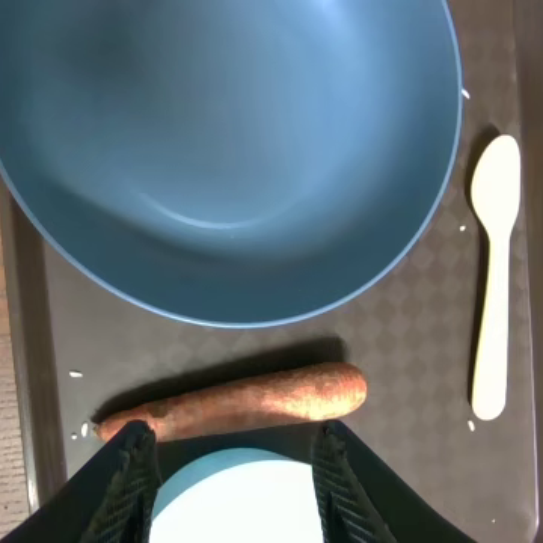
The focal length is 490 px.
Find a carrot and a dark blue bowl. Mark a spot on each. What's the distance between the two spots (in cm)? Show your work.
Carrot: at (314, 392), depth ≈ 22.8 cm
Dark blue bowl: at (220, 133), depth ≈ 23.9 cm
Gap in the image plane ≈ 13.1 cm
Depth gap = 23.9 − 22.8 = 1.1 cm
Straight-line distance = √(gap in the image plane² + depth gap²) = √(13.1² + 1.1²) = 13.1 cm
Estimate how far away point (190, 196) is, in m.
0.236
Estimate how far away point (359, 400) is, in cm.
23.6
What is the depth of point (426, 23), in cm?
22.1
